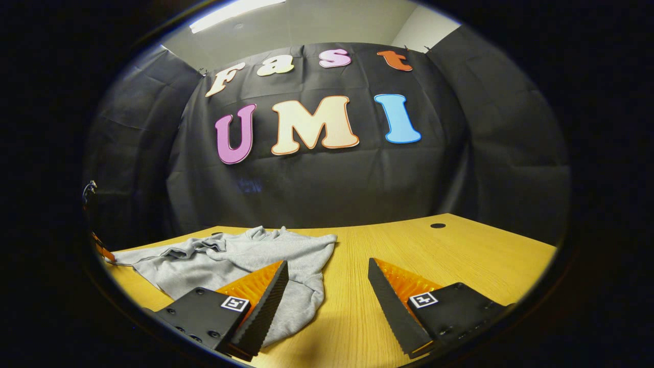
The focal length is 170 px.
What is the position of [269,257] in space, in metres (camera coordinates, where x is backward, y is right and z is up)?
(-0.318, -0.132, -0.173)

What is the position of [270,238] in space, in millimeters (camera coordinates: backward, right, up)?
(-484, -189, -182)

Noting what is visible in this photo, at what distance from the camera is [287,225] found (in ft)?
2.20

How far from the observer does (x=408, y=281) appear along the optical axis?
0.09 m

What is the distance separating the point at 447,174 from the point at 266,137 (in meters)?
0.83

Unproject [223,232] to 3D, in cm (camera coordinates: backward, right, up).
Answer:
(-59.6, -46.6, -22.0)

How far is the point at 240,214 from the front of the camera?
2.256 feet

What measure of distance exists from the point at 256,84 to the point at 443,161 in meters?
1.04

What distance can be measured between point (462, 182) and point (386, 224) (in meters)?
0.45

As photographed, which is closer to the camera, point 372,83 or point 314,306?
point 314,306

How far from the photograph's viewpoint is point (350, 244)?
1.407 ft

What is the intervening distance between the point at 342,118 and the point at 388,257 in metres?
0.60

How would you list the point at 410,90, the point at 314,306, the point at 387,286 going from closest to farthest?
the point at 387,286
the point at 314,306
the point at 410,90

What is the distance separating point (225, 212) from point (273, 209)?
284 millimetres

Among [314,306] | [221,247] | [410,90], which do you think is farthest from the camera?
[410,90]

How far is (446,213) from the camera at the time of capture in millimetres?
574

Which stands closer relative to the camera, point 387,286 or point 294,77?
point 387,286

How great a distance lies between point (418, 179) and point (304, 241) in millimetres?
513

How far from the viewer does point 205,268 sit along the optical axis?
234mm

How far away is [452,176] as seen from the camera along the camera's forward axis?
588 mm

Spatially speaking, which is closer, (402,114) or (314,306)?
(314,306)

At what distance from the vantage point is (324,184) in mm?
643

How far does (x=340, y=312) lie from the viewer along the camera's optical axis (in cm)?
15.5
